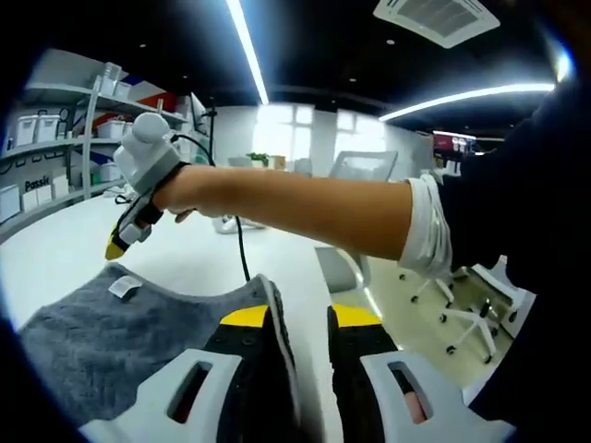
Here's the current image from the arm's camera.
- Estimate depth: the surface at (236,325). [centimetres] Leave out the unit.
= 8.1
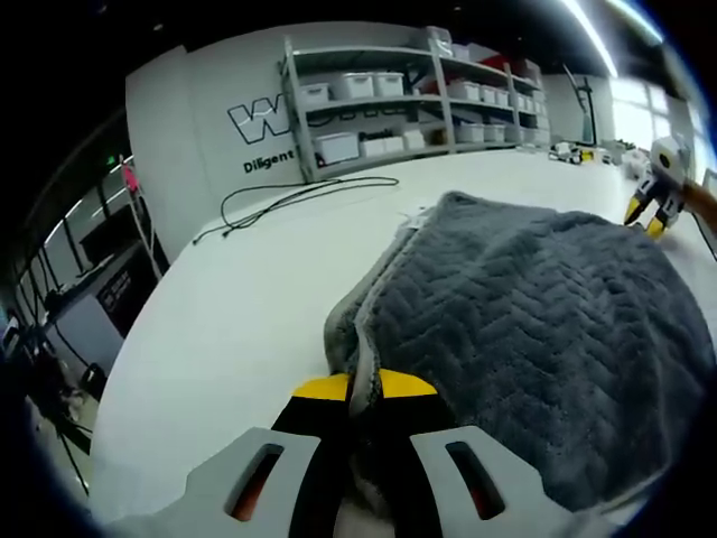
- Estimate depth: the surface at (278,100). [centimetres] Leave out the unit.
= 189.8
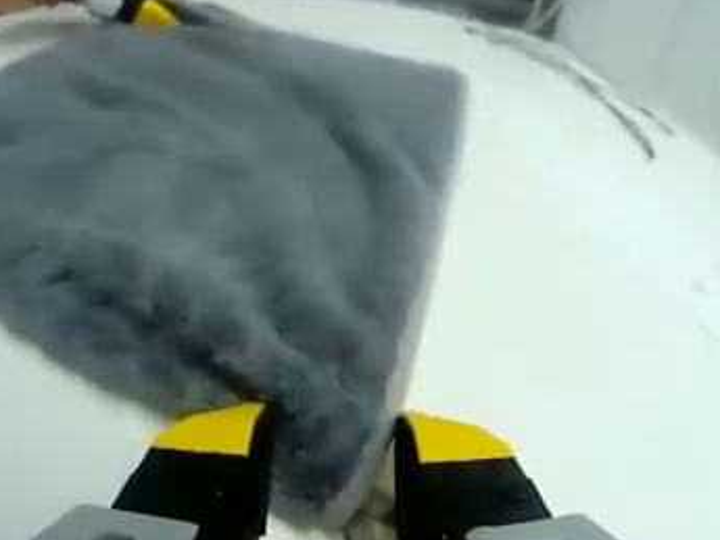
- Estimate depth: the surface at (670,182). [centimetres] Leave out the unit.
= 39.1
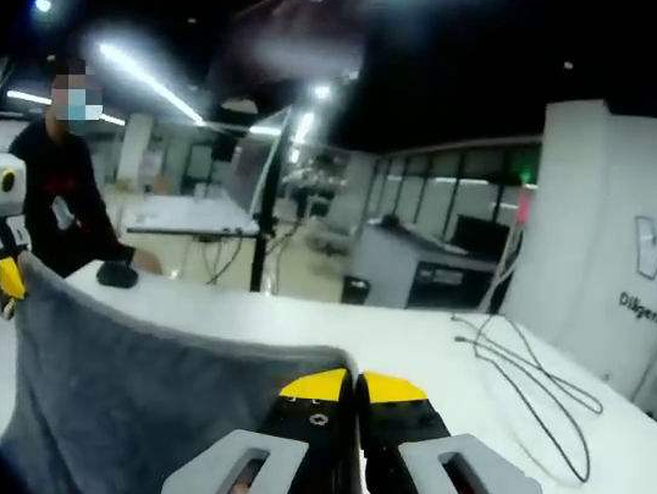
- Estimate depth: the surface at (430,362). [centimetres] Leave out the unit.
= 39.5
